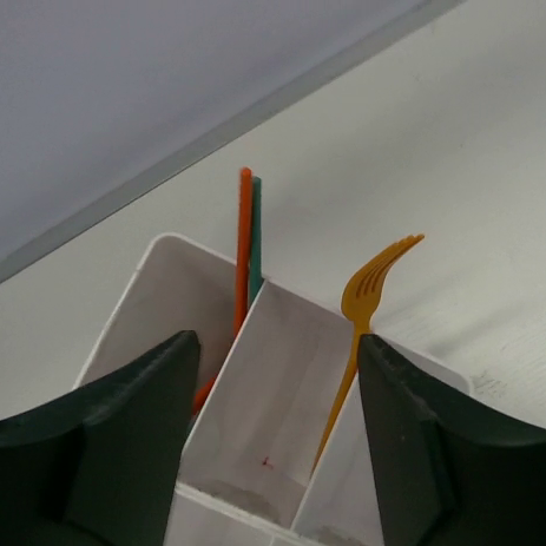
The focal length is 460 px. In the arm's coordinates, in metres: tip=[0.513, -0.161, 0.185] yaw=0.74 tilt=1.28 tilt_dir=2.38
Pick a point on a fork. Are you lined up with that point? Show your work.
Fork: pixel (361, 300)
Going straight down, the gripper lands at: (346, 409)
Gap right in the picture ≈ 0.023 m
Gap up in the picture ≈ 0.029 m
Picture right, in the arm's axes = (cos(yaw), sin(yaw)) = (cos(0.74), sin(0.74)) = (0.738, 0.674)
Picture up, in the arm's axes = (-sin(yaw), cos(yaw)) = (-0.674, 0.738)
Move = gap right × picture right + gap up × picture up = 0.023 × (0.738, 0.674) + 0.029 × (-0.674, 0.738) = (-0.003, 0.037) m
Target = tip + move = (0.513, -0.161) + (-0.003, 0.037) = (0.510, -0.124) m
Distance to move = √((-0.003)² + 0.037²) = 0.037 m
Lined up (within 0.02 m)? 0.037 ≥ 0.02, so no
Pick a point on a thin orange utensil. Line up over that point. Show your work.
Thin orange utensil: pixel (245, 176)
Going straight down, the gripper lands at: (346, 409)
Gap right in the picture ≈ -0.009 m
Gap up in the picture ≈ 0.057 m
Picture right, in the arm's axes = (cos(yaw), sin(yaw)) = (cos(0.74), sin(0.74)) = (0.738, 0.674)
Picture up, in the arm's axes = (-sin(yaw), cos(yaw)) = (-0.674, 0.738)
Move = gap right × picture right + gap up × picture up = -0.009 × (0.738, 0.674) + 0.057 × (-0.674, 0.738) = (-0.045, 0.036) m
Target = tip + move = (0.513, -0.161) + (-0.045, 0.036) = (0.468, -0.125) m
Distance to move = √((-0.045)² + 0.036²) = 0.058 m
Lined up before moving (within 0.02 m)? 0.058 ≥ 0.02, so no
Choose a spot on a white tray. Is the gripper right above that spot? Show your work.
White tray: pixel (250, 507)
Going straight down, the gripper lands at: (346, 409)
Gap right in the picture ≈ -0.034 m
Gap up in the picture ≈ -0.053 m
Picture right, in the arm's axes = (cos(yaw), sin(yaw)) = (cos(0.74), sin(0.74)) = (0.738, 0.674)
Picture up, in the arm's axes = (-sin(yaw), cos(yaw)) = (-0.674, 0.738)
Move = gap right × picture right + gap up × picture up = -0.034 × (0.738, 0.674) + (-0.053) × (-0.674, 0.738) = (0.011, -0.062) m
Target = tip + move = (0.513, -0.161) + (0.011, -0.062) = (0.524, -0.223) m
Distance to move = √(0.011² + (-0.062)²) = 0.063 m
Lined up (within 0.02 m)? 0.063 ≥ 0.02, so no
